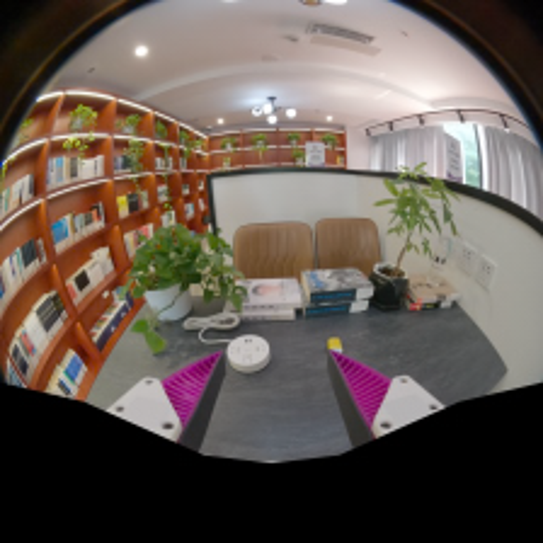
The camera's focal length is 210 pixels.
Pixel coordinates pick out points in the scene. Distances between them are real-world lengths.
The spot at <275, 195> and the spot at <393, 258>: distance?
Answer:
0.96m.
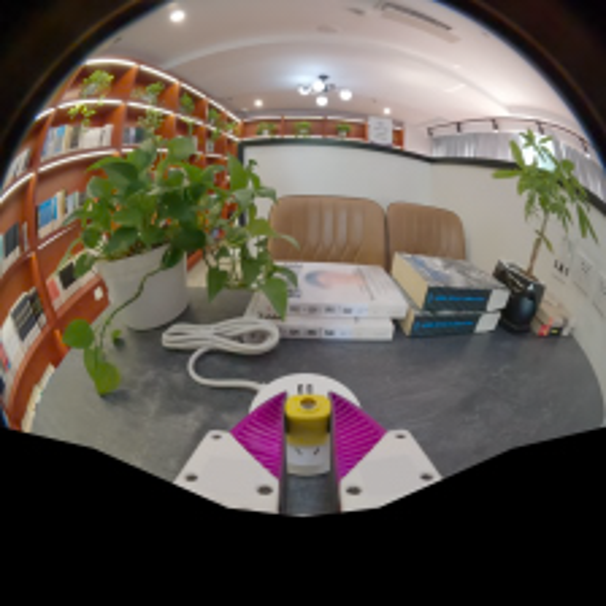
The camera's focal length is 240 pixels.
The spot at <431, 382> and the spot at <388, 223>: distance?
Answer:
0.73m.
